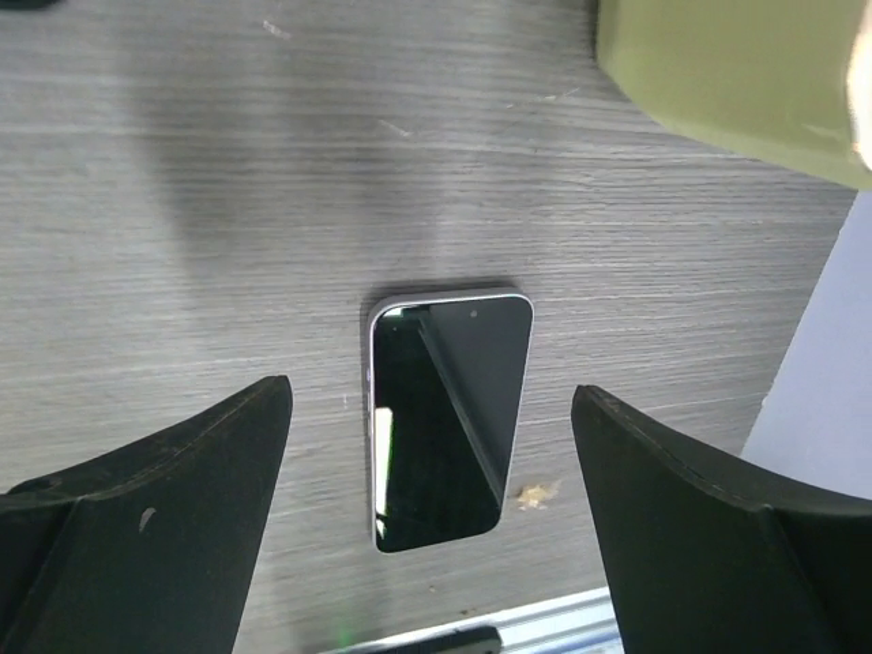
| end effector to the silver phone at (446, 357) axial (cm) | 5.4 |
| the silver phone at (446, 357) lateral offset (cm; count right as positive) | +0.6 |
